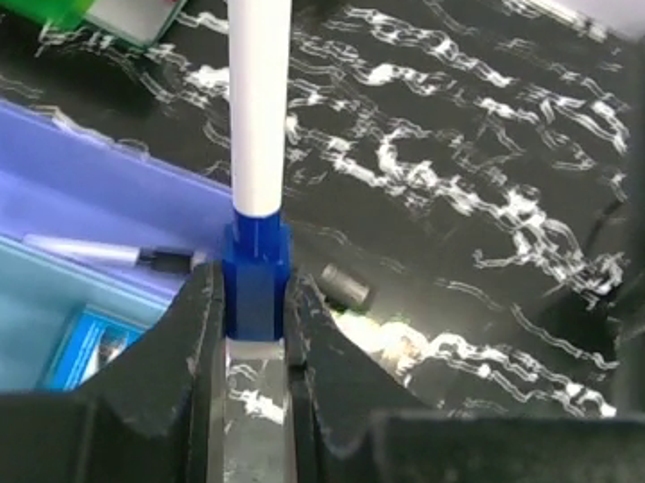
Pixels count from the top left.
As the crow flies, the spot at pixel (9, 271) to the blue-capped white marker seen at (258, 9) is 12.0 inches.
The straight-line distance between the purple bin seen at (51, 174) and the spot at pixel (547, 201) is 15.1 inches.
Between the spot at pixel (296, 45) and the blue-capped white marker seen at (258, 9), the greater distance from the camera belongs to the spot at pixel (296, 45).
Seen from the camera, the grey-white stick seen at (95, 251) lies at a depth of 16.1 inches.
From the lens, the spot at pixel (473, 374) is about 19.0 inches away.
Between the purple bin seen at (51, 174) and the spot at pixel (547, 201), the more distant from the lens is the spot at pixel (547, 201).
